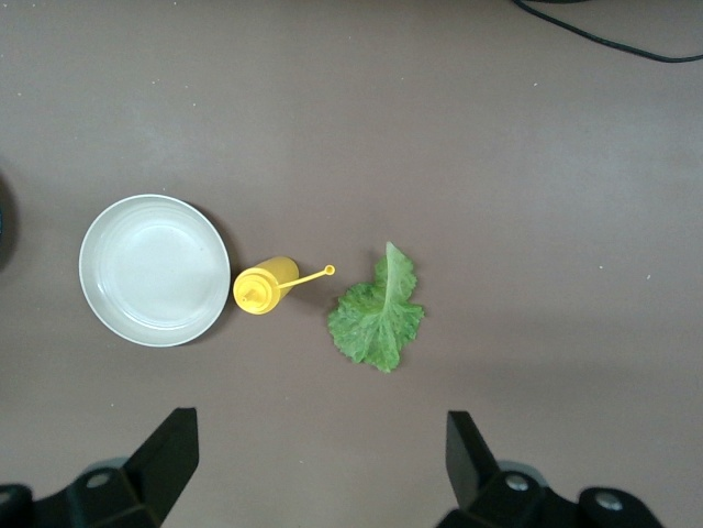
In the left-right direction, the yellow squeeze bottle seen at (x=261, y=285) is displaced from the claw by 77 mm to the left.
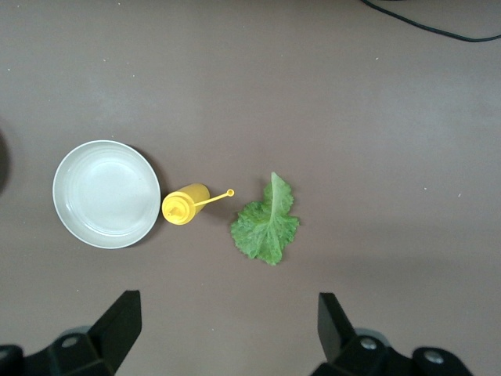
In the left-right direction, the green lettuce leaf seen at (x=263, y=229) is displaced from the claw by 34 mm to the right.
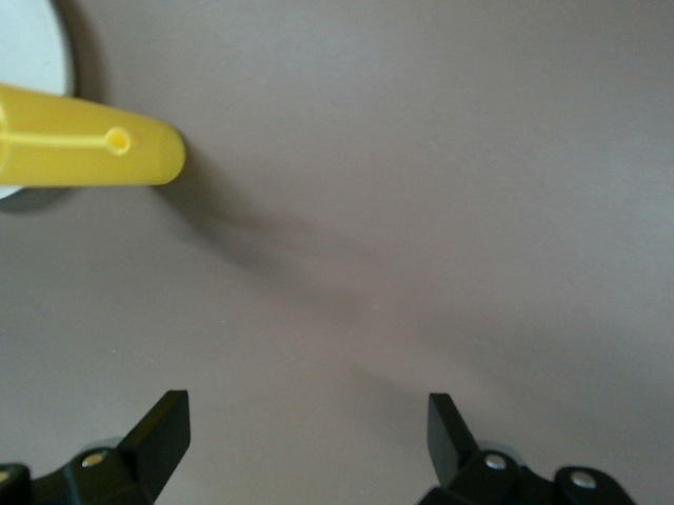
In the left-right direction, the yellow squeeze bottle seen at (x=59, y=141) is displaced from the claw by 128 mm to the left.
